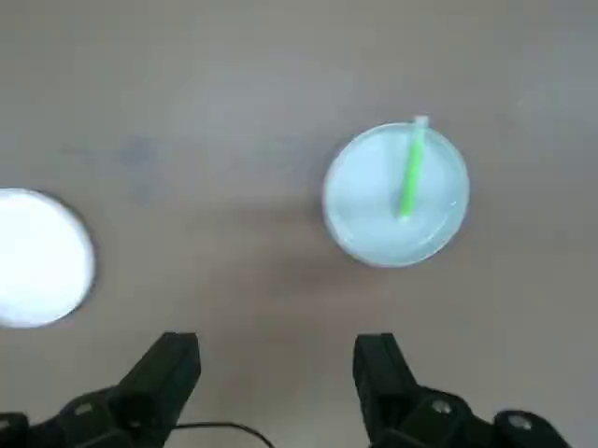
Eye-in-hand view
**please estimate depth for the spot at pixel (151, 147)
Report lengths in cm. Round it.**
46

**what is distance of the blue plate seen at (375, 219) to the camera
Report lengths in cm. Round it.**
48

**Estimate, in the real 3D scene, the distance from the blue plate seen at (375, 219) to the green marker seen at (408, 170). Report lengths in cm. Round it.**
8

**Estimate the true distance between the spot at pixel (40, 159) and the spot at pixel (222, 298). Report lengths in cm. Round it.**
30

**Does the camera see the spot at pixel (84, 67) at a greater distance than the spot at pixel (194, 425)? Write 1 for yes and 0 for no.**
0

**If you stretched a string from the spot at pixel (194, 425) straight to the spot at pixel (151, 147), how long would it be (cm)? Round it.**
40

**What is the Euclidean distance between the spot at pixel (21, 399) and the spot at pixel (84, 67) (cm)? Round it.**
47

